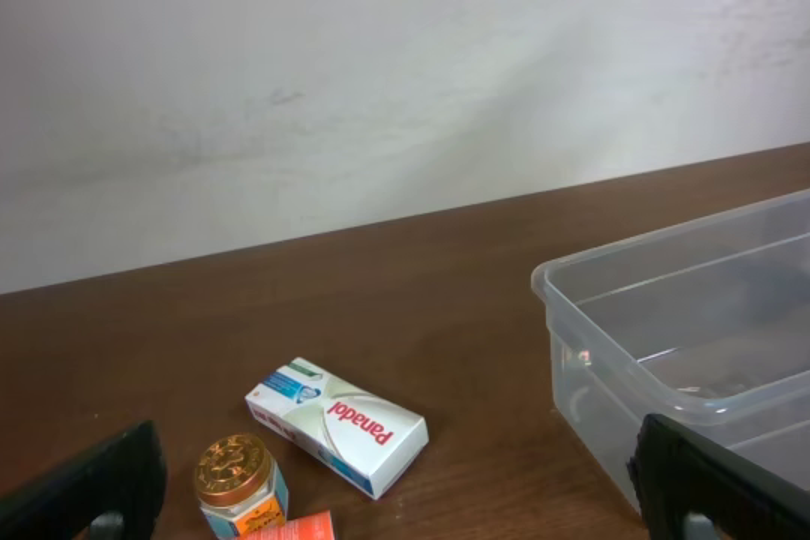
Is the fingertip distance to the container at x=240, y=485 shorter than 100 millimetres? (Y/N) N
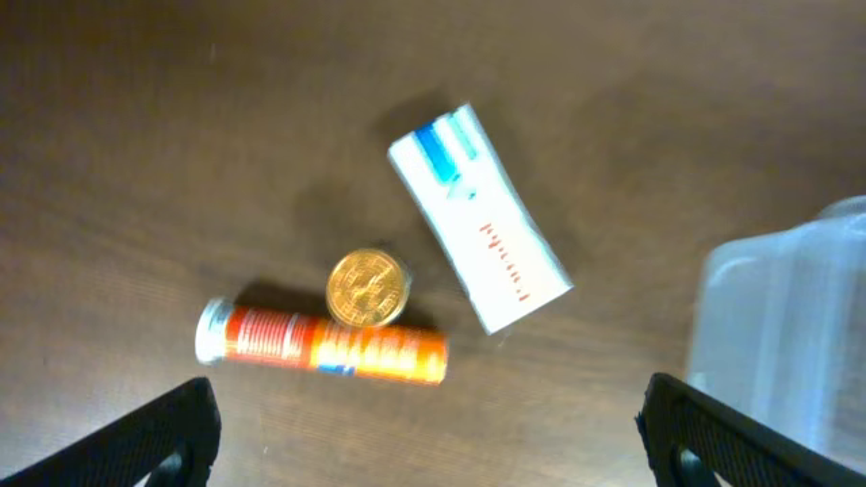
Is the fingertip distance to the container at x=809, y=315 shorter than 89 millimetres? (Y/N) N
